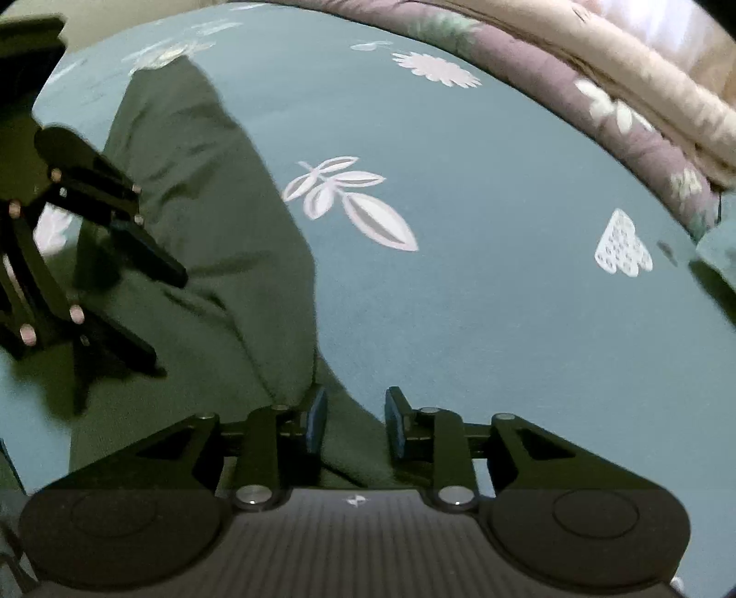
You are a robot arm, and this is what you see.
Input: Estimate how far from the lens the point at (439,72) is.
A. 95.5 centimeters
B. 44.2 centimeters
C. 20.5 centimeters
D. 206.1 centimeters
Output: B
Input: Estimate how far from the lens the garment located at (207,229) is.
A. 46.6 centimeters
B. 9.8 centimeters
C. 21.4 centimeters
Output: C
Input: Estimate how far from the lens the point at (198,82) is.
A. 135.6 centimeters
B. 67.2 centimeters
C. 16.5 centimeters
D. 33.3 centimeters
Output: D
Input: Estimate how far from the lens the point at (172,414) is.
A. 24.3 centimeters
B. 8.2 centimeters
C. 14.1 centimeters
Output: C
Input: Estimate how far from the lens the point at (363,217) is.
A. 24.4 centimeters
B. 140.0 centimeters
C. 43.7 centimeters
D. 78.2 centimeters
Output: A
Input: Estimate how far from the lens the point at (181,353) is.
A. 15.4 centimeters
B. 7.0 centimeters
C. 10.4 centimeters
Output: A
